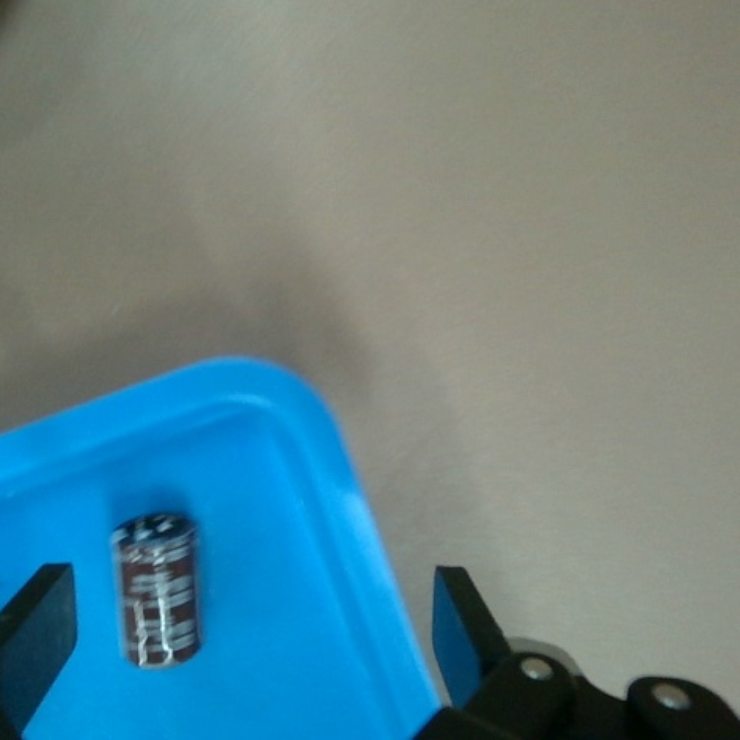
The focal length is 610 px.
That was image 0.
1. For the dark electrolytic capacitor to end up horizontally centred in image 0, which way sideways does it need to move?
right
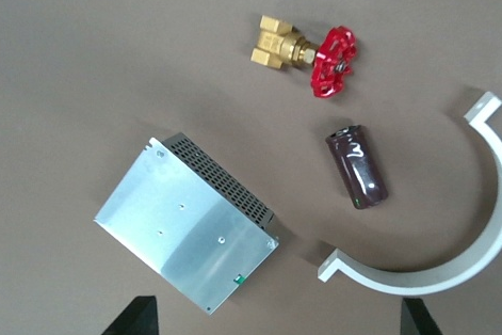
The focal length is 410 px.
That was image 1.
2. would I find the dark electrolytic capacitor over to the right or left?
right
